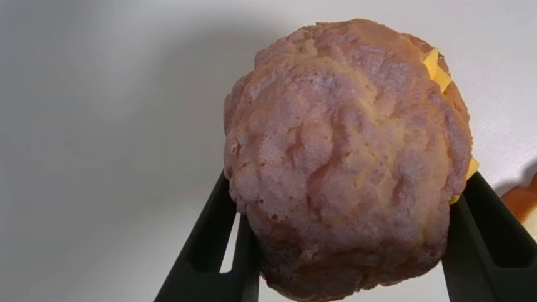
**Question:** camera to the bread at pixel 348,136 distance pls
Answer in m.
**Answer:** 0.080

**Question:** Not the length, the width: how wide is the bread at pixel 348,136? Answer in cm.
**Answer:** 5.5

